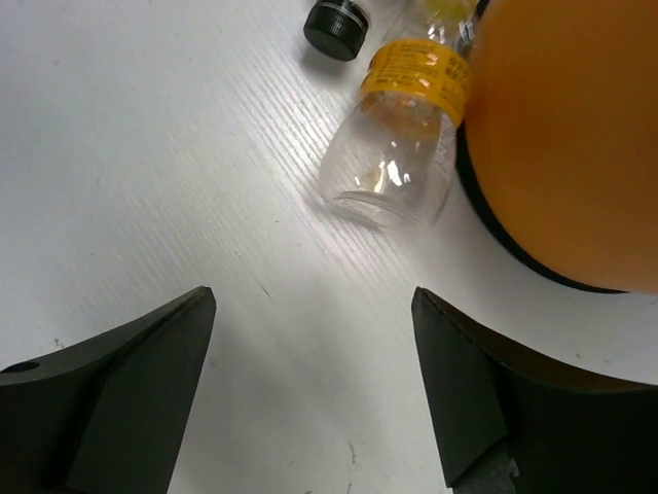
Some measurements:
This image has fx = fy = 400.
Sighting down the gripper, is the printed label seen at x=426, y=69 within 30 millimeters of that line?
no
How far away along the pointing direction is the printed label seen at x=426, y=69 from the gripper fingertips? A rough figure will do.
11 centimeters
